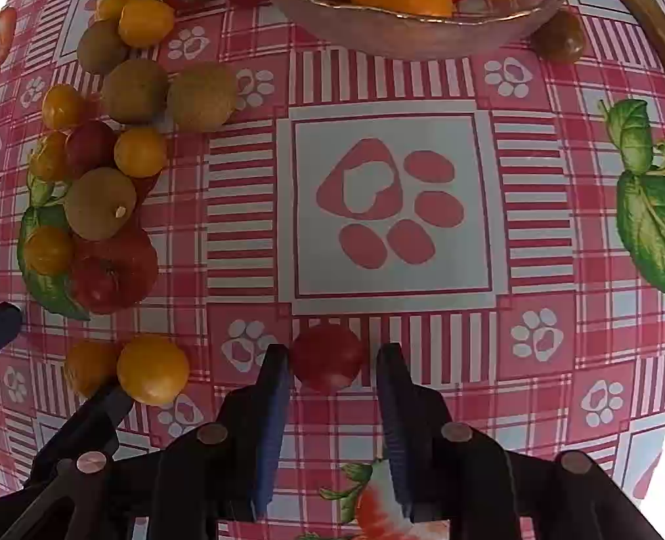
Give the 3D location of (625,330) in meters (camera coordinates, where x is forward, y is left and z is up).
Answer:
(0.120, -0.108, -0.023)

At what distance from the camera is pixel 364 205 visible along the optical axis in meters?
0.133

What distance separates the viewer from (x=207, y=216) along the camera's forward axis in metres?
0.139

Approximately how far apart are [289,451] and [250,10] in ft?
0.571

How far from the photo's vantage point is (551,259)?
124 millimetres

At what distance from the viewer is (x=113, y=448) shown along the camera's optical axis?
0.119m

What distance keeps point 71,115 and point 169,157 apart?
5.4 cm

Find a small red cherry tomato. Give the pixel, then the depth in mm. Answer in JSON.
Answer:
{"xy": [327, 357], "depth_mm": 120}

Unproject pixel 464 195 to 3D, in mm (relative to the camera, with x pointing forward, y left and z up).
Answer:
(129, -44, 25)

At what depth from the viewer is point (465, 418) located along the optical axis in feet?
0.410

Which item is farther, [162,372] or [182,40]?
[182,40]

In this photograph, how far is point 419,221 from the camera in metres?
0.131

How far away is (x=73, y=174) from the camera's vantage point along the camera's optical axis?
142 millimetres

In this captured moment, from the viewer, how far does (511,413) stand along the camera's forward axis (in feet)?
0.405

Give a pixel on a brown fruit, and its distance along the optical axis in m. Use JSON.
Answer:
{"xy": [558, 36], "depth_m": 0.112}

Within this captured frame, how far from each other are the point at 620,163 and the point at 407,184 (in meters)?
0.086

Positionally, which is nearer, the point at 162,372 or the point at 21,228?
the point at 162,372

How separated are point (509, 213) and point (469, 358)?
5.0 centimetres
